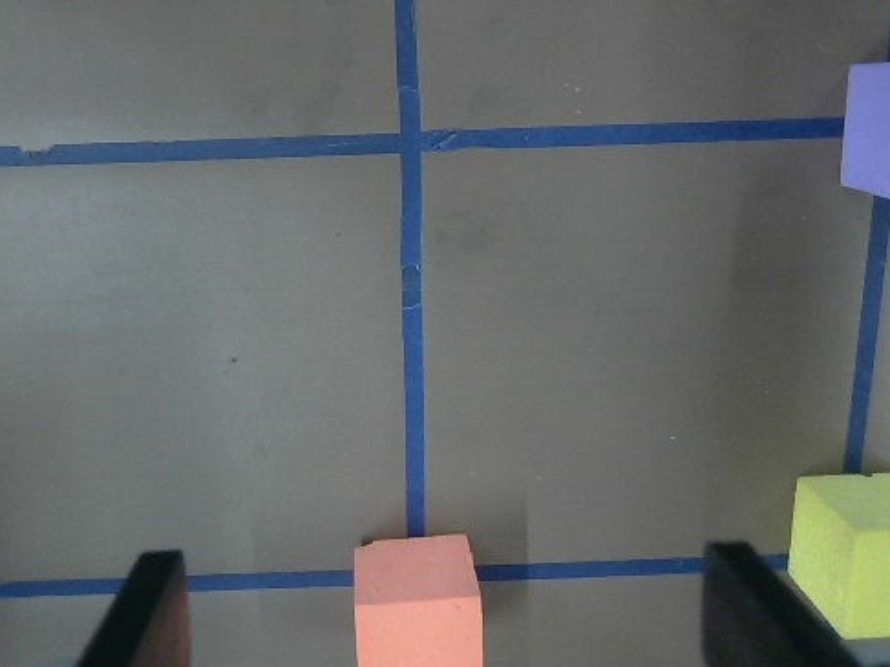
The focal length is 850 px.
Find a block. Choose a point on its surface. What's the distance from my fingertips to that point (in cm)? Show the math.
Where the fingertips would meet: at (439, 565), depth ≈ 16.0 cm
Block: at (419, 602), depth ≈ 40.7 cm
Ahead = object depth - fingertip depth = 40.7 - 16.0 = 24.7 cm
Right of the fingertips ≈ 0.9 cm
Down from the fingertips ≈ 10.6 cm
Straight-line distance = √(ahead² + right² + down²) = √(24.7² + 0.9² + 10.6²) = 26.9 cm
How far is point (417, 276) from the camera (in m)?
0.433
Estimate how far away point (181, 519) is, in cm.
46.1
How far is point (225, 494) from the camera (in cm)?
45.8
